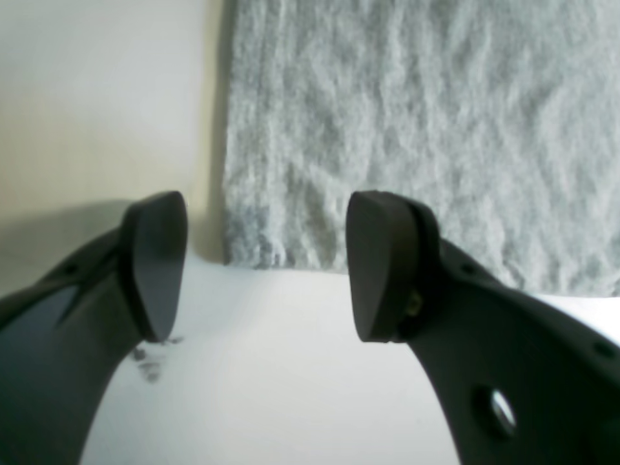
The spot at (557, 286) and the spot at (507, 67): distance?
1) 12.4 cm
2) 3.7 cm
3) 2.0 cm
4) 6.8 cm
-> 1
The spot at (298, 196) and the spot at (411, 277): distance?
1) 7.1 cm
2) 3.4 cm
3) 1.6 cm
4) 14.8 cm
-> 1
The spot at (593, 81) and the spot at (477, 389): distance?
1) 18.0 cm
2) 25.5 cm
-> 2
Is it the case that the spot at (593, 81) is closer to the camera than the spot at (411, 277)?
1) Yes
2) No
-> 2
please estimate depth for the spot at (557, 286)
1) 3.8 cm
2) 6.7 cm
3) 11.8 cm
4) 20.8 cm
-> 4
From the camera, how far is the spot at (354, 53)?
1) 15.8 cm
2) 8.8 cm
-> 1
